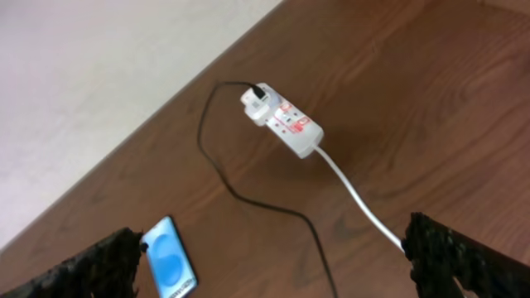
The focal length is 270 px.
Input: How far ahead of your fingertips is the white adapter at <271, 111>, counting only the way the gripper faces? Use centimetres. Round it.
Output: 43 cm.
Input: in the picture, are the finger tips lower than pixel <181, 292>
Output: No.
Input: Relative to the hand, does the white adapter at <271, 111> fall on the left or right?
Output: Right.
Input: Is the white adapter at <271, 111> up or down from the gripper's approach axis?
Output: Down.
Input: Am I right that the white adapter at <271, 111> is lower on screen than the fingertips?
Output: No.
